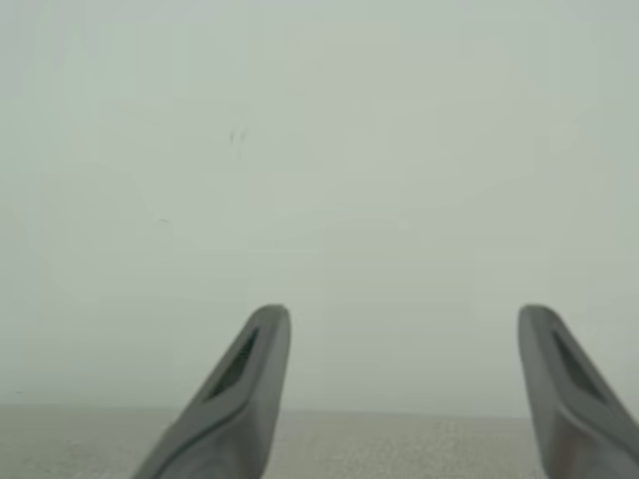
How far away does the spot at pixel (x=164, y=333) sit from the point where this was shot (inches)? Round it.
roughly 30 inches

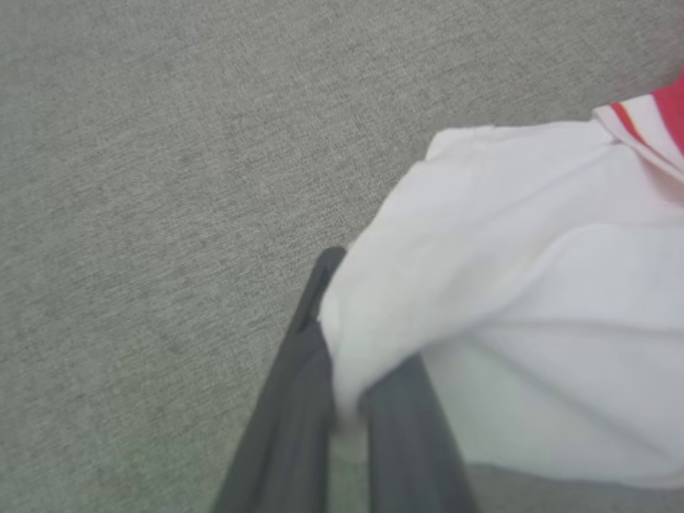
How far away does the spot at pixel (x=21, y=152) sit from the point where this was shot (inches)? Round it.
roughly 7 inches

